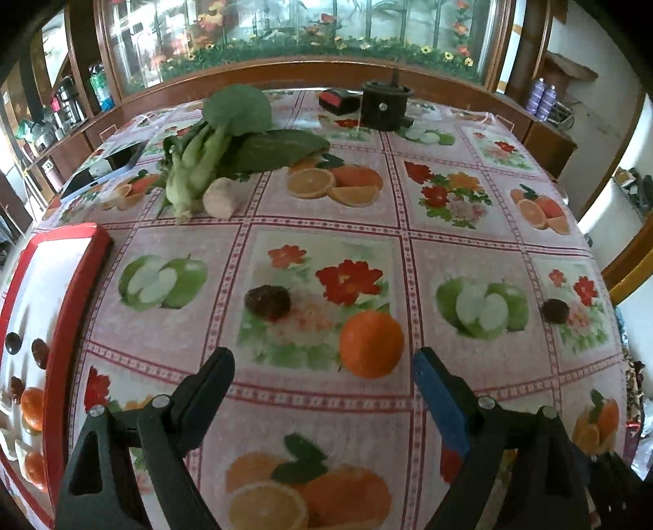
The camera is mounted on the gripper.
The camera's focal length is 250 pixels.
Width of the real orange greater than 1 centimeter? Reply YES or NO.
YES
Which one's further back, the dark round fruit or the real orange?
The dark round fruit
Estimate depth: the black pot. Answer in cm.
25 centimeters
